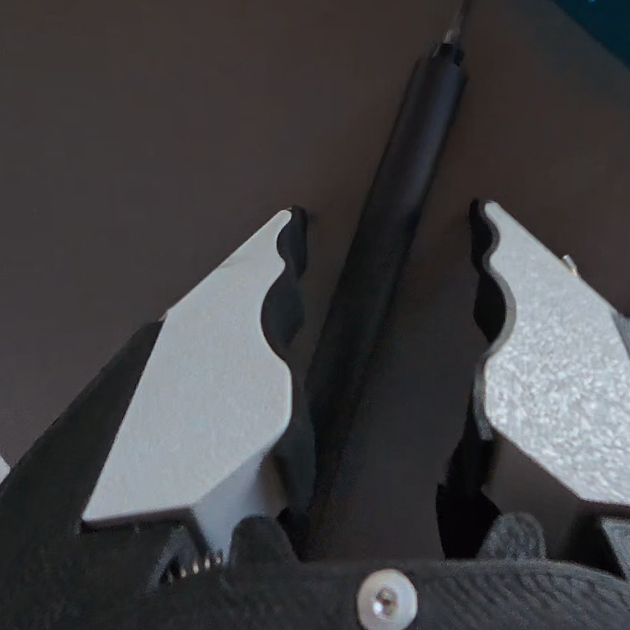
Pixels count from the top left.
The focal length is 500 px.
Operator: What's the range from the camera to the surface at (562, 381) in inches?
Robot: Approximately 3.0in
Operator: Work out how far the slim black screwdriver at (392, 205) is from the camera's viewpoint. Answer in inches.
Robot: Approximately 5.6in
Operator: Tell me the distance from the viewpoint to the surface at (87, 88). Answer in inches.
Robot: Approximately 6.7in
